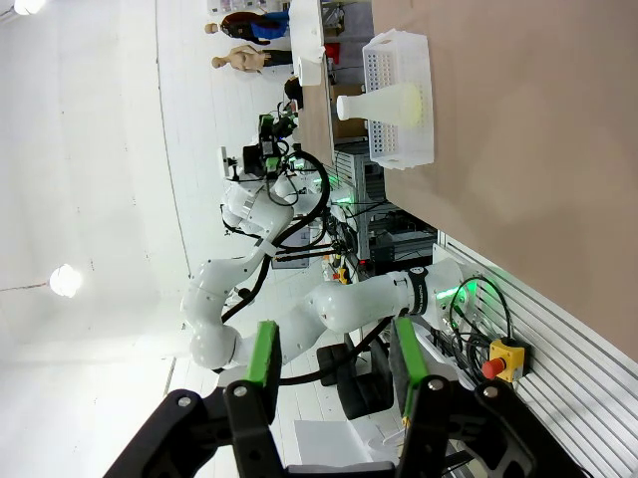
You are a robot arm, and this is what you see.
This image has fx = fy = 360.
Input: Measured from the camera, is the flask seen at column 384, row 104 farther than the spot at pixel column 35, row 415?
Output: No.
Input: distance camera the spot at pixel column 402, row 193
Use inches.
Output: Approx. 36 in.
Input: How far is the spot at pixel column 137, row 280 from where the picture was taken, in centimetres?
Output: Approx. 426 cm.
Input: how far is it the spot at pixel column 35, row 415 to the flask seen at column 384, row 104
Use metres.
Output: Approx. 3.75 m.
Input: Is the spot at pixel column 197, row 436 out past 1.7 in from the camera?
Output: Yes.
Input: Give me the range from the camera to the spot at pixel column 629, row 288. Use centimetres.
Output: Approx. 28 cm.
